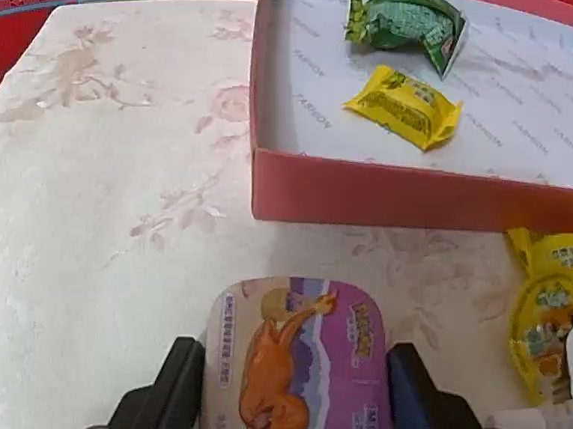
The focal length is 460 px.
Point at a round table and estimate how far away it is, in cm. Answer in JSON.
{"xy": [49, 210], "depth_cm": 15.1}
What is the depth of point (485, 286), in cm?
15.0
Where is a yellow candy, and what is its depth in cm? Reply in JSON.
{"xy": [404, 106], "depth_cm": 17.5}
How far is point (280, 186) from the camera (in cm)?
14.2
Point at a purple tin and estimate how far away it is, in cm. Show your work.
Pixel: (299, 385)
Edge pixels: (201, 387), (386, 387)
Apparent size = 386 − 201 = 185 px
Physical size ≈ 4.6 cm
Depth = focal length × physical size ÷ apparent size = 460 × 4.6 ÷ 185 = 11.4 cm
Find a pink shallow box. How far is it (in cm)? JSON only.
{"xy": [461, 202], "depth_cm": 14.5}
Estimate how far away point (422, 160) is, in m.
0.180
